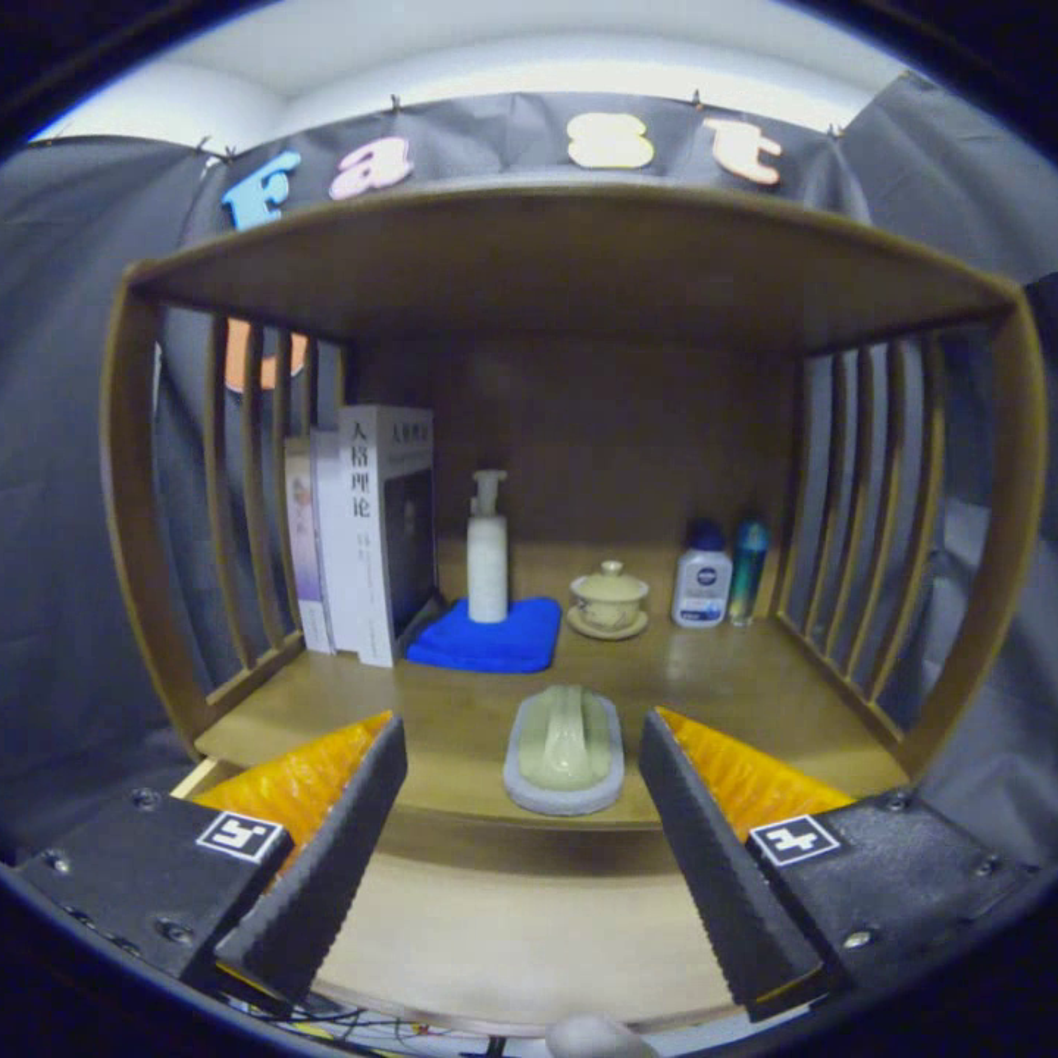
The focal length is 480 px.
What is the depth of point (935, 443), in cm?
23.7
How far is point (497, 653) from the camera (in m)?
0.437
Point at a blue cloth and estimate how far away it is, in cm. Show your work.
Location: (459, 644)
Edges: (418, 634), (557, 634)
Size in pixels = 557 - 418 = 139 px
True size ~ 14.0 cm
Depth = focal length * true size / size in pixels = 480 * 14.0 / 139 = 48.3 cm
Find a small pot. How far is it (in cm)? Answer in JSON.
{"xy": [610, 592], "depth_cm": 48.4}
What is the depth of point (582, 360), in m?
0.492
